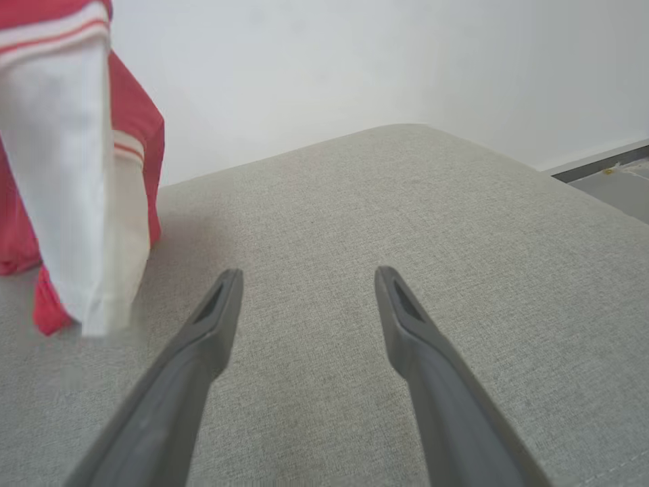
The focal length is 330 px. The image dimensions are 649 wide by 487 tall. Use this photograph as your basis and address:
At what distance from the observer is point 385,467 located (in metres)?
0.144

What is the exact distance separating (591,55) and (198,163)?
2.746 feet

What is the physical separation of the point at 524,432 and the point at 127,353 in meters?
0.236

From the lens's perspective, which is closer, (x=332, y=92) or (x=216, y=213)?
(x=216, y=213)

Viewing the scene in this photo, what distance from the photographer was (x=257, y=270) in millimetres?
262

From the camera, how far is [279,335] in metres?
0.211

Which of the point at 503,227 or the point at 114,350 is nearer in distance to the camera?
the point at 114,350

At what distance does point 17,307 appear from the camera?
26.4 cm

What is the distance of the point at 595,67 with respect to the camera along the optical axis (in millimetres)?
722

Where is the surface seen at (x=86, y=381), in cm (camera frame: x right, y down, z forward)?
(-15.1, 8.8, 20.0)

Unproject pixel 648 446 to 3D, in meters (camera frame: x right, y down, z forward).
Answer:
(0.145, 0.090, 0.136)

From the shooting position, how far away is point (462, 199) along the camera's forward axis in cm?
30.4

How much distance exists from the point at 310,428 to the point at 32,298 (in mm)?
269

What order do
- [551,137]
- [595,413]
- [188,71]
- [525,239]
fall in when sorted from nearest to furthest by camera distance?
1. [595,413]
2. [525,239]
3. [188,71]
4. [551,137]

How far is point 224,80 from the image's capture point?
590 millimetres

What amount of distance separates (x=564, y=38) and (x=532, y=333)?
759 mm

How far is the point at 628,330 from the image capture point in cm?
18.1

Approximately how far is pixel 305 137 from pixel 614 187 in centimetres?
74.9

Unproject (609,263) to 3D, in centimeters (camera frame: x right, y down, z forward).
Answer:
(19.2, 1.3, 22.1)

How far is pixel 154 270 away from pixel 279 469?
0.645 ft

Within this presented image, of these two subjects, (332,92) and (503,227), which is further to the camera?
(332,92)

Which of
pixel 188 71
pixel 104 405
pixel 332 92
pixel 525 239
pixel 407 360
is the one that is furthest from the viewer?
pixel 332 92

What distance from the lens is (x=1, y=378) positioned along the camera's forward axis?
0.687 ft
